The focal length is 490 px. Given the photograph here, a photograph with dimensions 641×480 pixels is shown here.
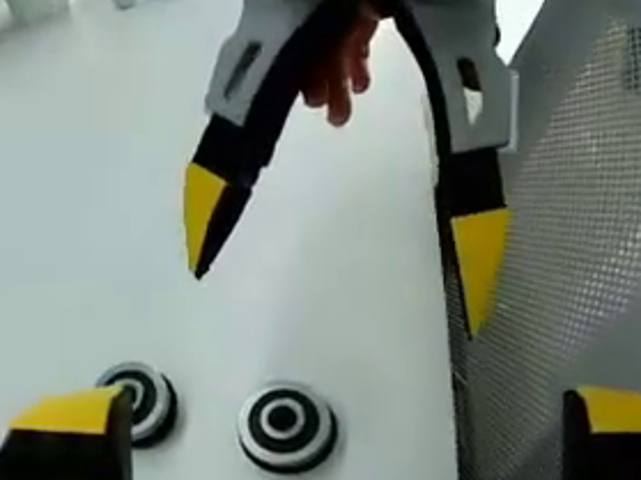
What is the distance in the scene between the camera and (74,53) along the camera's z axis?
0.54m

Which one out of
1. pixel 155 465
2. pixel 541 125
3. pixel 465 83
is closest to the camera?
pixel 465 83

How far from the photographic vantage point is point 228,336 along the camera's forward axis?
0.26m

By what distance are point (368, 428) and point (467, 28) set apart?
0.18 m

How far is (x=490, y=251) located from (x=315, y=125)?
0.24 meters

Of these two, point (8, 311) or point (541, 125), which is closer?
point (541, 125)

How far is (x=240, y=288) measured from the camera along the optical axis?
279 mm

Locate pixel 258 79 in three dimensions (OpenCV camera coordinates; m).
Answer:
(-0.025, -0.063, 0.183)

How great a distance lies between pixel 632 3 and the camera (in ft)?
0.57

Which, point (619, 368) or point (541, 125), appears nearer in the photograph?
point (619, 368)

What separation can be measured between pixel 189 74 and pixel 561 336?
0.41m

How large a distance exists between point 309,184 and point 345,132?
0.07 m

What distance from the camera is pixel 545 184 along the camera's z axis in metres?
0.23

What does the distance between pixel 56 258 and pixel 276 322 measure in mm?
169

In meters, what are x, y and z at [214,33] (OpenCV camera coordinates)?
(-0.129, -0.240, 0.527)

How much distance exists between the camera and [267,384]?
0.22m

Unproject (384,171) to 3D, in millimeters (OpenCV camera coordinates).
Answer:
(45, -48, 336)

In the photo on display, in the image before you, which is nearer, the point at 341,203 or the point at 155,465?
the point at 155,465

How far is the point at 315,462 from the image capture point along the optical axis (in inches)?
7.93

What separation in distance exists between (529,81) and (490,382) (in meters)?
0.17

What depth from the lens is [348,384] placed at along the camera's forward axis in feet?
0.76

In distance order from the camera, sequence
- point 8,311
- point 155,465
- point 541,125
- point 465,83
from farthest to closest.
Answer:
point 8,311, point 541,125, point 155,465, point 465,83

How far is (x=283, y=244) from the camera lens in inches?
11.76
